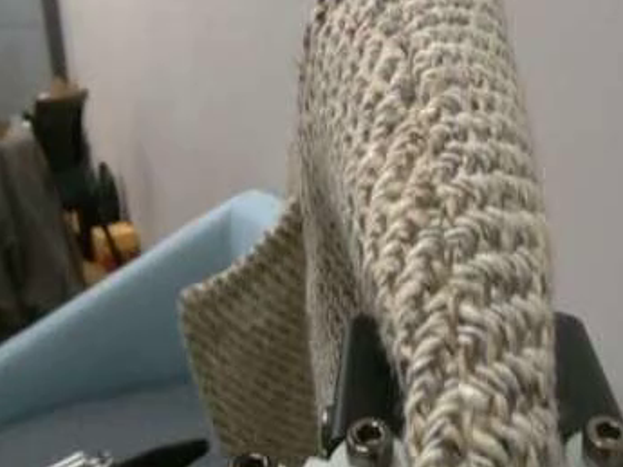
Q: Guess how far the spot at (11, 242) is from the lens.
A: 1.859 metres
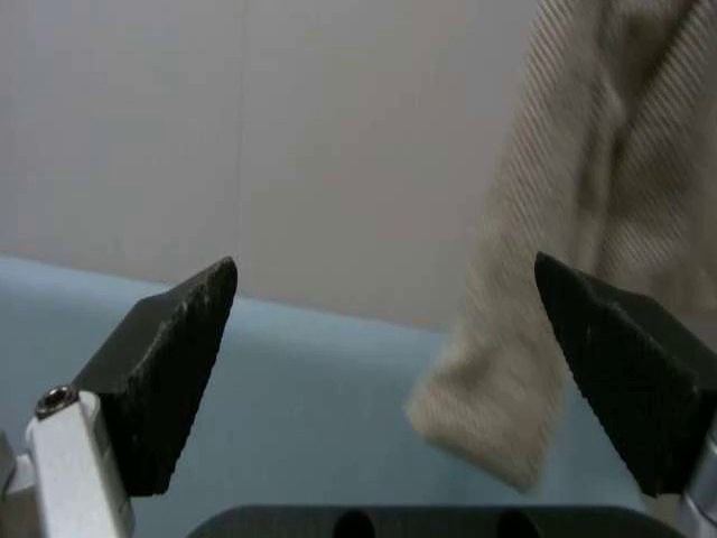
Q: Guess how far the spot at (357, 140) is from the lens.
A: 0.658 metres
